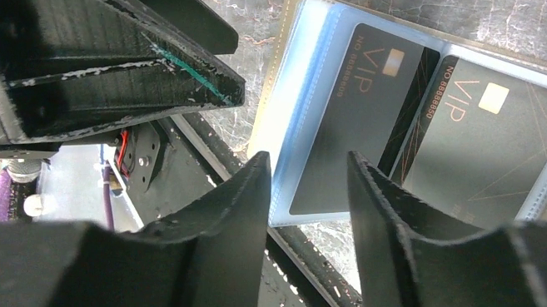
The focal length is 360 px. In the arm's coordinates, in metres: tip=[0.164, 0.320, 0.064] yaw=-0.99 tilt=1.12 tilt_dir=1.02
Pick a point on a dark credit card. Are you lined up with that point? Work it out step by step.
Dark credit card: at (383, 78)
Spot straight below the gripper: (309, 158)
Offset right in the picture ≈ 0.026 m
Offset up in the picture ≈ 0.032 m
Picture right, in the arm's axes = (cos(yaw), sin(yaw)) = (cos(-0.99), sin(-0.99)) = (0.549, -0.836)
Picture up, in the arm's axes = (-sin(yaw), cos(yaw)) = (0.836, 0.549)
Move = offset right × picture right + offset up × picture up = 0.026 × (0.549, -0.836) + 0.032 × (0.836, 0.549) = (0.041, -0.004) m
Target = tip + move = (0.164, 0.320) + (0.041, -0.004) = (0.205, 0.316) m
Distance to move = √(0.041² + (-0.004)²) = 0.041 m
Lined up (within 0.02 m)? 0.041 ≥ 0.02, so no
